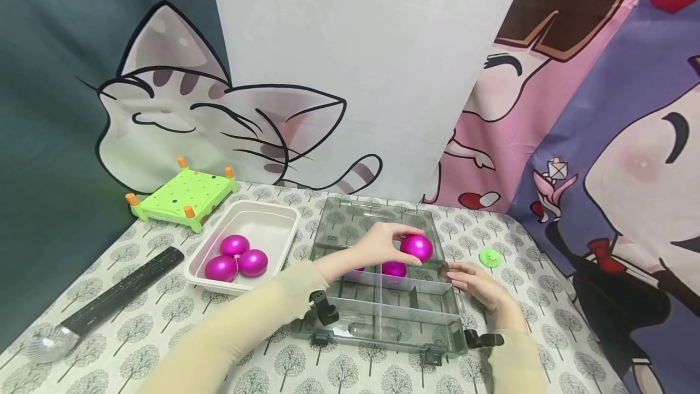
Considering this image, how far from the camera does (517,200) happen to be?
2.278 ft

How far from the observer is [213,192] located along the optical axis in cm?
62.8

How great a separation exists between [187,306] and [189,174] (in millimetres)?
373

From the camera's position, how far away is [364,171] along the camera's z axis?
0.701 metres

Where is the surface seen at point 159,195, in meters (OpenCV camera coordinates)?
(-0.446, -0.004, 0.591)

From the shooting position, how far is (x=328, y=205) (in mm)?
717

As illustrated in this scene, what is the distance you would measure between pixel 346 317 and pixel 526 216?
1.919 feet

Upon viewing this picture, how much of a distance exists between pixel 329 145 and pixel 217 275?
402mm

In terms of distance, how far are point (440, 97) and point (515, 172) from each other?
0.308 m

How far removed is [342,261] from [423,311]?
0.772 ft

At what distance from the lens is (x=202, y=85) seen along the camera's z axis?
550 millimetres

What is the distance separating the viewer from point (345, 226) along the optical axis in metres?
0.664

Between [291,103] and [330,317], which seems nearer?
[330,317]

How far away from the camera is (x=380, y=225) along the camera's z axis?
1.388 ft

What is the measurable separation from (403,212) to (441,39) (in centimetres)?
45.4

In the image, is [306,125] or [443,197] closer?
[306,125]

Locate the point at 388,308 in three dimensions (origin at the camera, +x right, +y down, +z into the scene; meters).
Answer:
(0.072, 0.237, 0.493)

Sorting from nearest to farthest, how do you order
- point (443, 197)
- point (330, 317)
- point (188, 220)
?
1. point (330, 317)
2. point (188, 220)
3. point (443, 197)

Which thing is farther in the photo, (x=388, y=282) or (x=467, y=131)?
(x=467, y=131)

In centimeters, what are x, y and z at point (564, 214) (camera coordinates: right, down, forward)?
(43.8, 3.8, 52.4)

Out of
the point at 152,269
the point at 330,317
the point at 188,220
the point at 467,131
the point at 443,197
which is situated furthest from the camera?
the point at 443,197

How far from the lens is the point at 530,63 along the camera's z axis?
50.1 centimetres

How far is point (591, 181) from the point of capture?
45.7 centimetres
